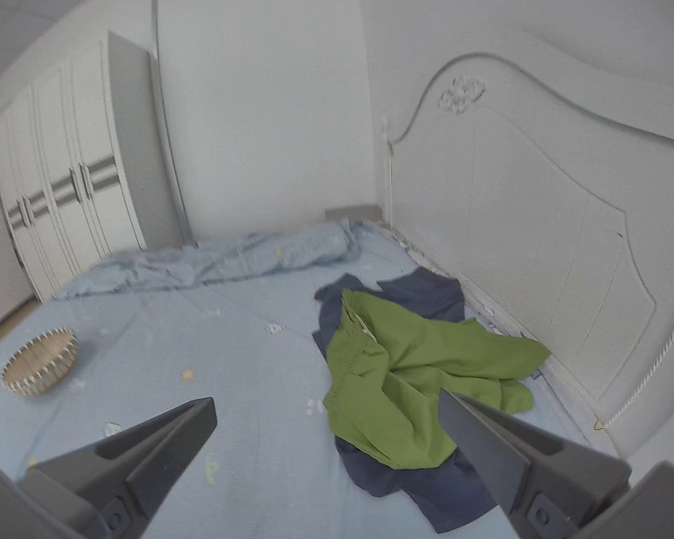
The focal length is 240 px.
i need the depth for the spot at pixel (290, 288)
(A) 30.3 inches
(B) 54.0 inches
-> (A)
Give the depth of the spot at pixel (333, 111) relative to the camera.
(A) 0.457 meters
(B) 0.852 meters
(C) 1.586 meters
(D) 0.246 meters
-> (C)
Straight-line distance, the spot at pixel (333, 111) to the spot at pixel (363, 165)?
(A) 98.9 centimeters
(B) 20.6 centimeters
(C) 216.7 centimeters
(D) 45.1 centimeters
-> (D)
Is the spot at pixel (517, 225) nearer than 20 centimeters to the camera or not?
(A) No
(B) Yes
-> (A)
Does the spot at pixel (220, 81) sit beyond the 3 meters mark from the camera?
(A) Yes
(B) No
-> (B)
